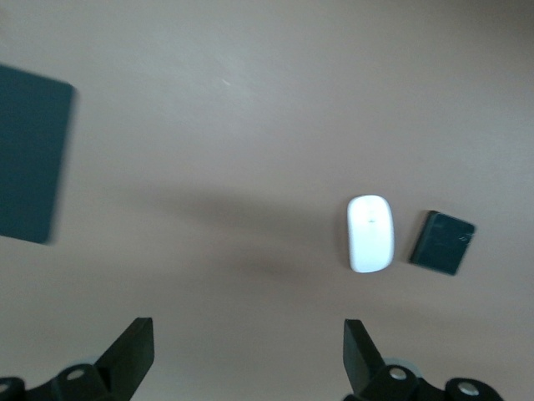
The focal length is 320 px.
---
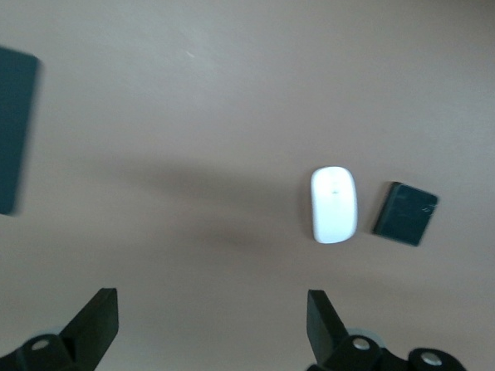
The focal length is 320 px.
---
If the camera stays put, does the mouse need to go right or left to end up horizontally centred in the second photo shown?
left
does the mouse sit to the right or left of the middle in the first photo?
right
